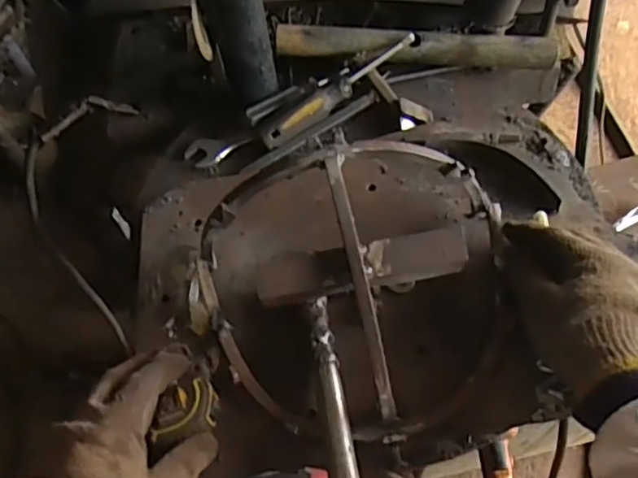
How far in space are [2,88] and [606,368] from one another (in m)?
1.619

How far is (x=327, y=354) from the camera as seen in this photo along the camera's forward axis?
45.6 cm

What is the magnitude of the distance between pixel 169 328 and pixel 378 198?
8.49 inches

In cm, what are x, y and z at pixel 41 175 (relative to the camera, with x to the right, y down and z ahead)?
(-69.7, -16.0, 154.8)

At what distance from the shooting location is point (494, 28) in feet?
2.069

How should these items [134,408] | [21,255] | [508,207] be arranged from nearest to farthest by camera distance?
[134,408] < [508,207] < [21,255]

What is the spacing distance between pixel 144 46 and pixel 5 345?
36.49 inches

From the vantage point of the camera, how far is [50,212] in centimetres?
150.1

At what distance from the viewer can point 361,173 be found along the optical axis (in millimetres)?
575

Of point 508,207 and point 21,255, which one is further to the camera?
point 21,255

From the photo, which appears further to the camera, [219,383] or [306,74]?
[306,74]

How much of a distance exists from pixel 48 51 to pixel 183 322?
152.1cm

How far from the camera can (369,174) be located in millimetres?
574

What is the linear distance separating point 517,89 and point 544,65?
0.063 metres

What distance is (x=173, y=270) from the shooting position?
0.540 m

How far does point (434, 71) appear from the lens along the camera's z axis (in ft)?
2.133

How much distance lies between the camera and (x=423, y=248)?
16.53 inches

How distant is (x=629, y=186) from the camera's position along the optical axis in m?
0.877

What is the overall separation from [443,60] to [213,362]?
38.0 centimetres

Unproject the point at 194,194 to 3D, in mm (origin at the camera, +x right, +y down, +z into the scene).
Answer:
(-117, -42, 580)

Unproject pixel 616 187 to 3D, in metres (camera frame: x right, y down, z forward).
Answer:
(0.423, -0.074, 0.879)

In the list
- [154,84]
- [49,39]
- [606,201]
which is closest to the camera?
[154,84]

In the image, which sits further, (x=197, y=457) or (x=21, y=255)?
(x=21, y=255)
